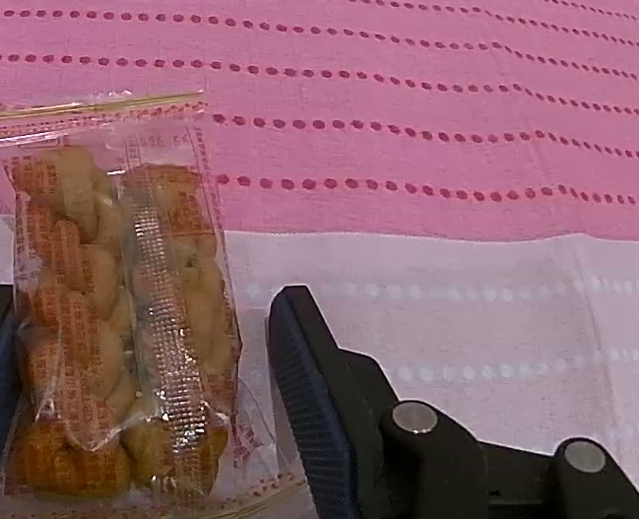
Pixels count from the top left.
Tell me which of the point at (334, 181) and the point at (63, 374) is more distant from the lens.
the point at (334, 181)
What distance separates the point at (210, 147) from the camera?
approximately 14.9cm
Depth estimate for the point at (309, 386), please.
approximately 9.4cm
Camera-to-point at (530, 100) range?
approximately 18.7cm
